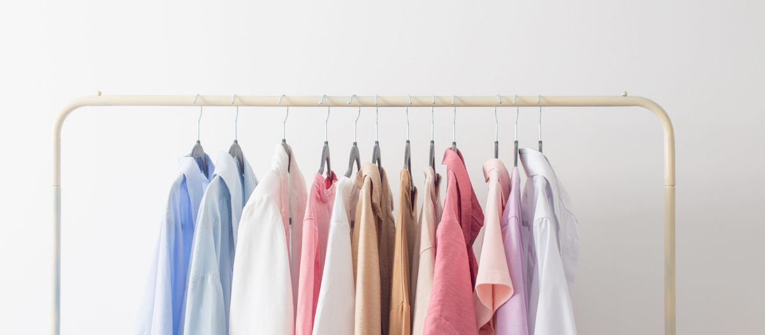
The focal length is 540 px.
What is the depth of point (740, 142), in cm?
123.8
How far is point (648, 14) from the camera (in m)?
1.247
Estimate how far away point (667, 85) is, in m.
1.245
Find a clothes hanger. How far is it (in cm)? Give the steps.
Location: (408, 152)
Edges: (408, 95), (412, 197)
Size in the image = √((412 − 408)² + (197 − 95)²) = 102 px
Physical size ≈ 16.5 cm
Distance from the camera = focal length × physical size / size in the image = 540 × 16.5 / 102 = 87.4 cm
